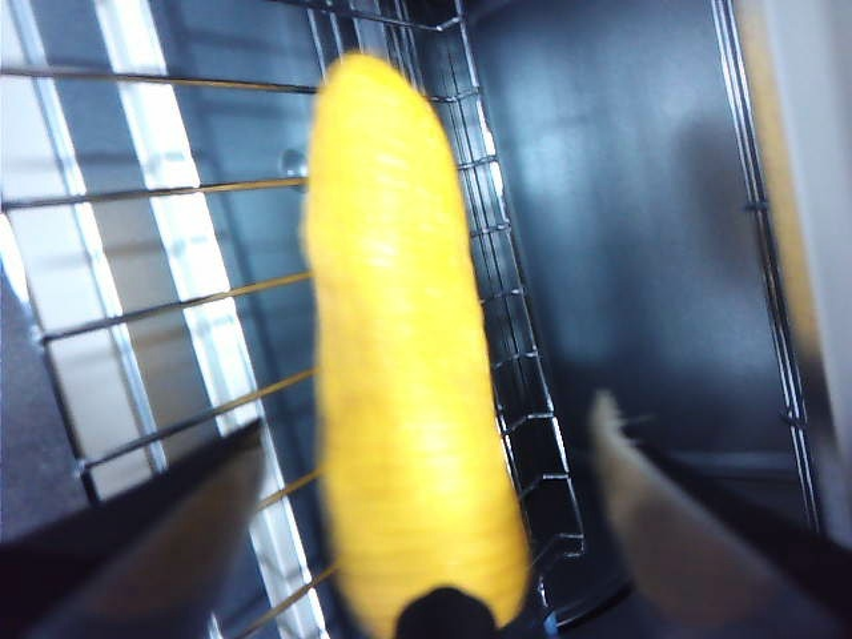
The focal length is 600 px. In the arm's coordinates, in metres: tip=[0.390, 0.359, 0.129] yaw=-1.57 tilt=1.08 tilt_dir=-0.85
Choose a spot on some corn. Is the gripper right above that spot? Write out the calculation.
Corn: at (406, 401)
Spot straight below the gripper: (436, 433)
Error right in the image ≈ -0.013 m
Error up in the image ≈ 0.006 m
Image right, in the arm's axes = (cos(yaw), sin(yaw)) = (cos(-1.57), sin(-1.57)) = (0.001, -1.000)
Image up, in the arm's axes = (-sin(yaw), cos(yaw)) = (1.000, 0.001)
Move = error right × image right + error up × image up = -0.013 × (0.001, -1.000) + 0.006 × (1.000, 0.001) = (0.006, 0.013) m
New position = tip + move = (0.390, 0.359) + (0.006, 0.013) = (0.396, 0.372) m
Length of the move = √(0.006² + 0.013²) = 0.014 m
Lined up (within 0.02 m)? 0.014 < 0.02, so yes
